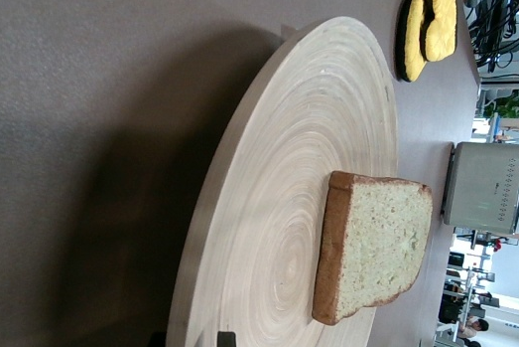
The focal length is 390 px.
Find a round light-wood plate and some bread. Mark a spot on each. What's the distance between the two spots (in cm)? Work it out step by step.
Round light-wood plate: at (317, 114), depth ~ 22.3 cm
Bread: at (376, 225), depth ~ 30.1 cm
Difference in the image plane ~ 9.5 cm
Depth difference = 30.1 - 22.3 = 7.8 cm
Straight-line distance = sqrt(difference in the image plane**2 + depth difference**2) = sqrt(9.5**2 + 7.8**2) = 12.3 cm
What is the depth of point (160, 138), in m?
0.159
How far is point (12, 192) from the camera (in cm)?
11.2
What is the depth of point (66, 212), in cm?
12.9
